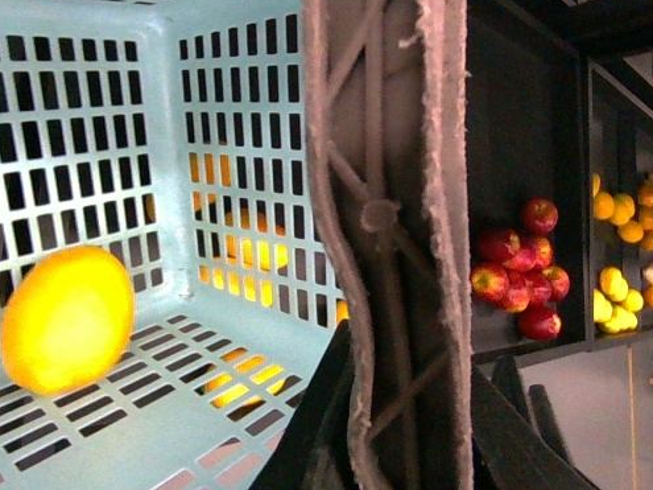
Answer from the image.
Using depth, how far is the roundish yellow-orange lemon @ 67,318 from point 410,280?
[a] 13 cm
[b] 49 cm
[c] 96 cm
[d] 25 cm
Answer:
[d] 25 cm
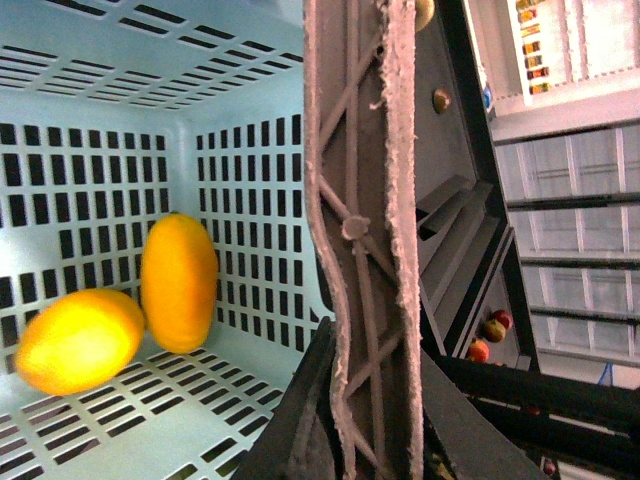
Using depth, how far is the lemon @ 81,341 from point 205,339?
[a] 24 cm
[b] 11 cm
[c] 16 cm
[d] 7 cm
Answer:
[b] 11 cm
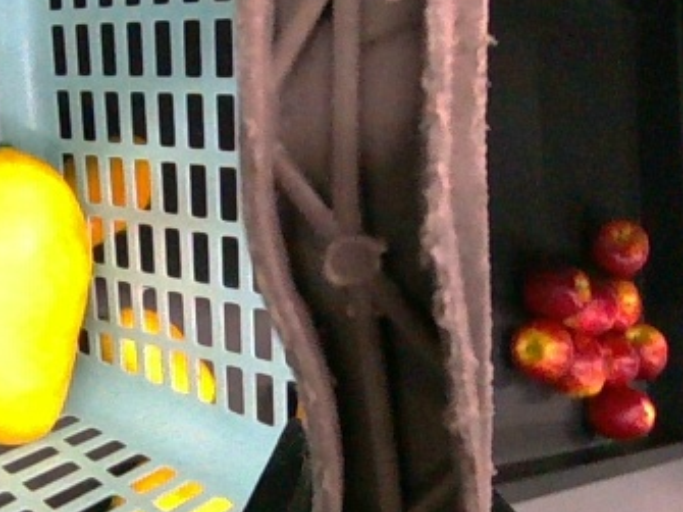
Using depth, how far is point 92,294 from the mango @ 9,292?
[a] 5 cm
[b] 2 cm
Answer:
[a] 5 cm
